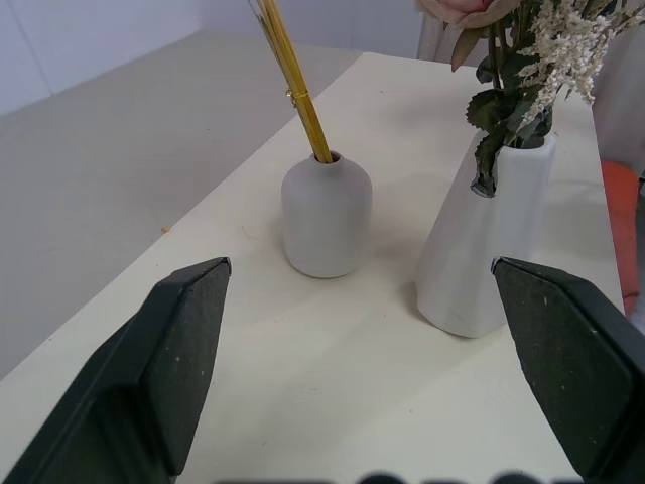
the shorter rounded white vase seen at (326, 196) width estimate: 60 mm
estimated depth of the shorter rounded white vase seen at (326, 196): 248 mm
